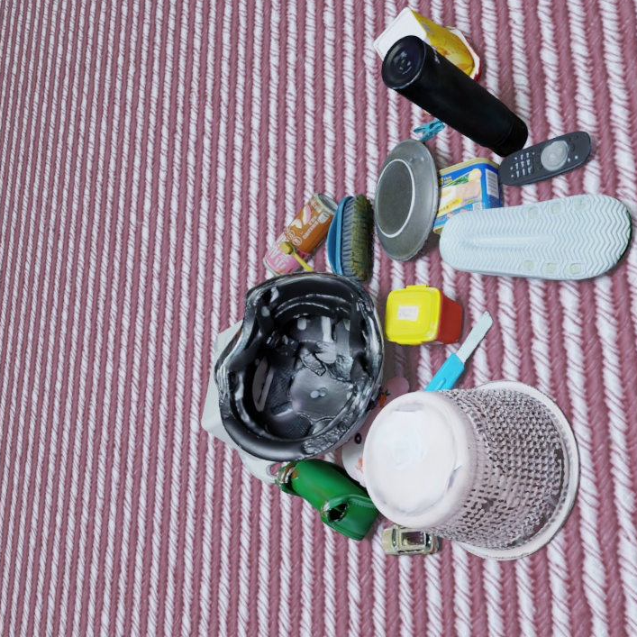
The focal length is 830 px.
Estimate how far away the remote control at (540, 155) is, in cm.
109.9
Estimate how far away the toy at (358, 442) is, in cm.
115.6
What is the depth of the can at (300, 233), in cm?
133.7
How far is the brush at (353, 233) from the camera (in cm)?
127.3
